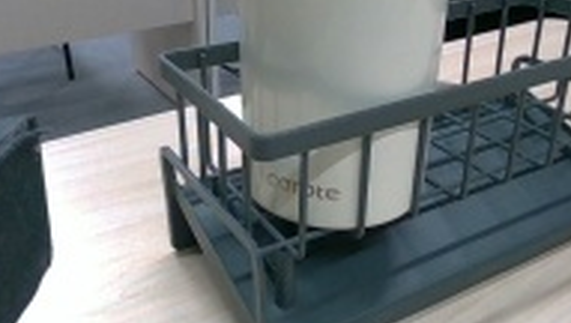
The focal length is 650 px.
<question>How far away from the viewer does the basket seen at (x=363, y=297) sit?</question>
<answer>10.7 in</answer>
<question>Order pixel (x=55, y=10) and pixel (x=198, y=300) by distance to the camera: which is closest?</question>
<answer>pixel (x=198, y=300)</answer>
<question>How far is pixel (x=55, y=10) from the basket seen at (x=363, y=297)?</question>
<answer>55.5 in</answer>
<question>Which object lies further away from the lens, pixel (x=276, y=276) or pixel (x=150, y=207)?</question>
<answer>pixel (x=150, y=207)</answer>
<question>distance from pixel (x=276, y=276) to pixel (x=201, y=189)?</question>
<answer>1.8 in</answer>
<question>Distance of pixel (x=288, y=282) from the lens?</question>
<answer>10.2 in</answer>
<question>Let me check the distance from pixel (x=288, y=282) to pixel (x=198, y=300).</question>
<answer>2.1 in</answer>
